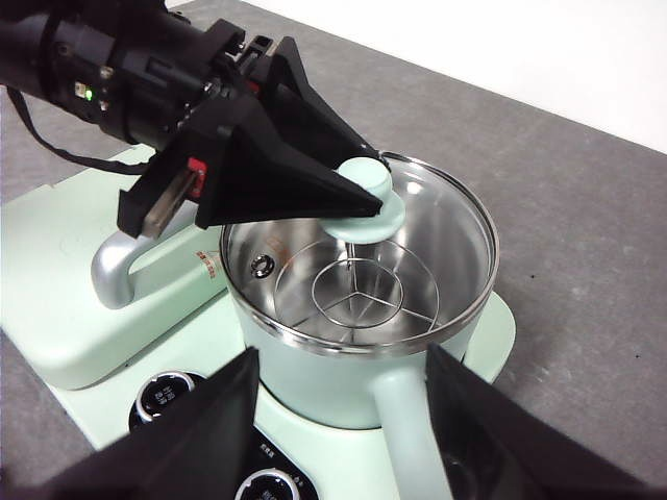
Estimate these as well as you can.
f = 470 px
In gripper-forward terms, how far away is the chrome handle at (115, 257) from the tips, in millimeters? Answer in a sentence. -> The axial distance from the jaws to the chrome handle at (115, 257) is 158 millimeters.
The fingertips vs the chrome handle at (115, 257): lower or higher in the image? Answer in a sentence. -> In the image, the fingertips appear lower than the chrome handle at (115, 257).
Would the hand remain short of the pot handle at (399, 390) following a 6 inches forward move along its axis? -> No
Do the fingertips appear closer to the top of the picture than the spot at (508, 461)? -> Yes.
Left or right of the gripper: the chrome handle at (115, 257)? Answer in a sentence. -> The chrome handle at (115, 257) is positioned to the gripper's left.
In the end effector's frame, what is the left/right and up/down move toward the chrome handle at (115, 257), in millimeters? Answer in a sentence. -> It's 136 millimeters to the left and 35 millimeters down in the gripper's frame.
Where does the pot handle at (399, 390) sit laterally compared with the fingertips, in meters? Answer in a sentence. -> The left/right displacement of the pot handle at (399, 390) relative to the tool tip is 0.028 meters to the right.
